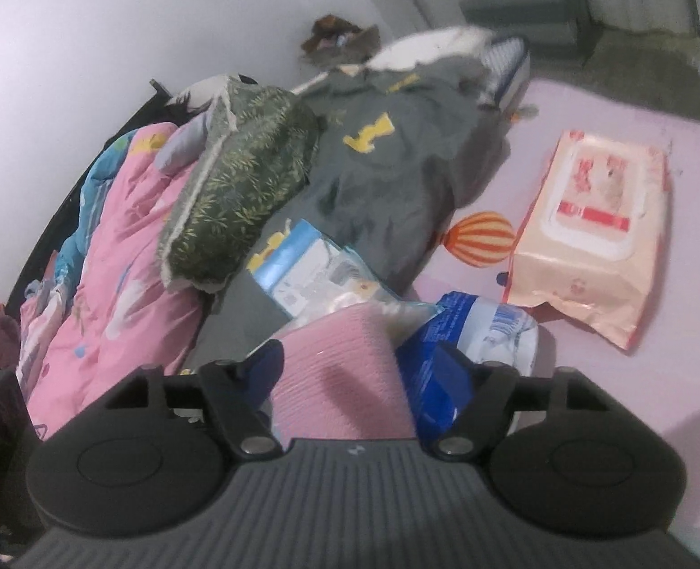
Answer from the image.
In this image, the depth of the pink sheet at x=600, y=105 is roughly 0.275 m.
From the viewpoint of this photo, the spot at x=161, y=16 is 1.450 m away.
The wipes pack at x=595, y=245 sits 0.176 m from the camera.
